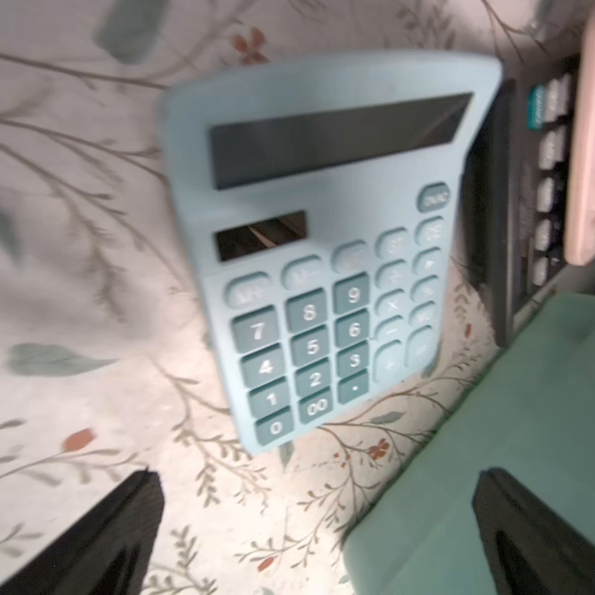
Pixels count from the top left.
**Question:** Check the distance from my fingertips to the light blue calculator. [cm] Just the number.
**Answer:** 9

